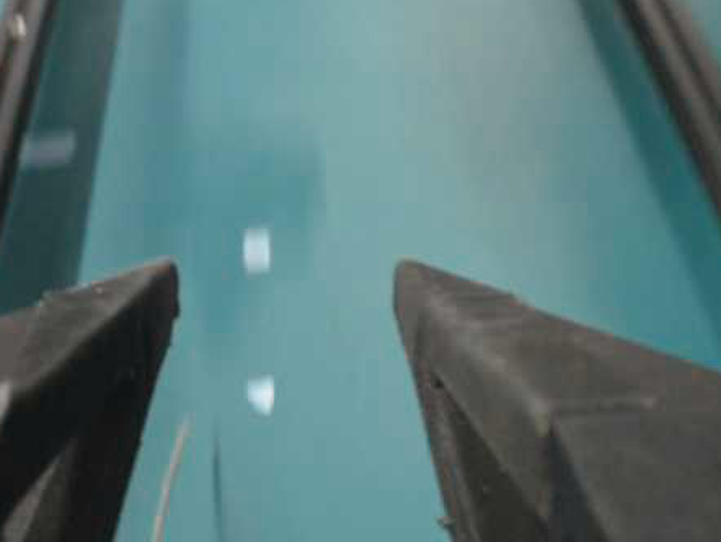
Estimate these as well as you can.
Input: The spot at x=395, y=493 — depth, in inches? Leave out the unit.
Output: 14.0
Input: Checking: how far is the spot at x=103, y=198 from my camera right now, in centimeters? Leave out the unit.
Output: 45.0
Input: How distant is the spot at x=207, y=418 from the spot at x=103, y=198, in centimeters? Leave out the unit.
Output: 12.6
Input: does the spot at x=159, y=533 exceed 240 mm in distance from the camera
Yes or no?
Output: yes
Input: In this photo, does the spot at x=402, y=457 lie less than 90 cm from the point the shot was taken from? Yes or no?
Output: yes
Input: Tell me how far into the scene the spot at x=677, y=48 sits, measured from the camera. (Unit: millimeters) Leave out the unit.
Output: 509
